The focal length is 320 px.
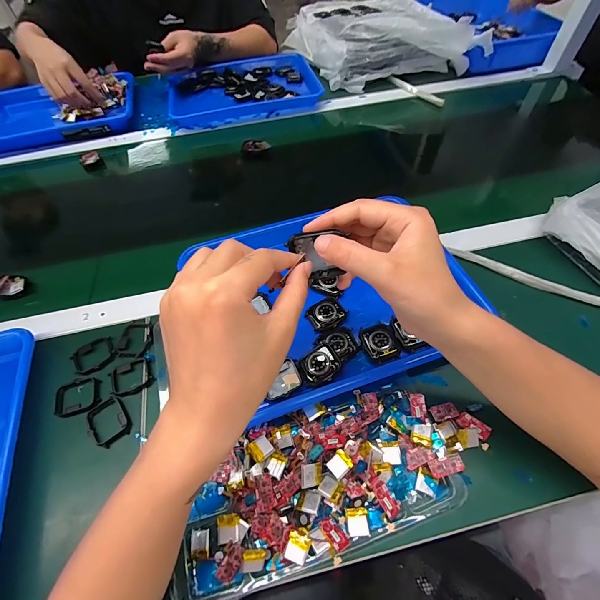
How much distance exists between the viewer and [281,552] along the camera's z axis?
0.274 meters

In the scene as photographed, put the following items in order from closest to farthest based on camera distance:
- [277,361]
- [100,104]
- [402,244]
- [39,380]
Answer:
[277,361] → [402,244] → [39,380] → [100,104]

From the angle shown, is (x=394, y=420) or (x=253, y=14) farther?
(x=253, y=14)

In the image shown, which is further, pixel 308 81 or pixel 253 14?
pixel 253 14

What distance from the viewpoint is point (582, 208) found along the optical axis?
1.331 feet

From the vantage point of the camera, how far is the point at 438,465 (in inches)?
11.71

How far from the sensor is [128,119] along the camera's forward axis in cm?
67.7

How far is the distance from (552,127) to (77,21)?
1.165 metres

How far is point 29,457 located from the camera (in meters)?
0.339

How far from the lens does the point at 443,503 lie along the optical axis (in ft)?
0.938

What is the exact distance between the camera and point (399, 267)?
20.5cm

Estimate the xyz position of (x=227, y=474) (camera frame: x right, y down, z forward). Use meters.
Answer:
(-0.067, 0.161, 0.299)

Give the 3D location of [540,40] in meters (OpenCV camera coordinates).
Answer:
(0.484, -0.524, 0.654)

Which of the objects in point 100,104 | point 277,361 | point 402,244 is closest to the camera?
point 277,361

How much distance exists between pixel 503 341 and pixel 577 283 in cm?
30.2

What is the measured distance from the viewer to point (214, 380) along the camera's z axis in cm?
17.1

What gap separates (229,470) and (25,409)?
24.5 cm

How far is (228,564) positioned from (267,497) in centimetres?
5.9

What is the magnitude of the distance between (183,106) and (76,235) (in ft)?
3.221

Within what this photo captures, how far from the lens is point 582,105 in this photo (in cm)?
69.8

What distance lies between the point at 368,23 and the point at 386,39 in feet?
0.156

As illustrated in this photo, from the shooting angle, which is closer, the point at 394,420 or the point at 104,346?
the point at 394,420

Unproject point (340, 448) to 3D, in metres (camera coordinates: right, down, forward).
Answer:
(0.038, 0.139, 0.304)
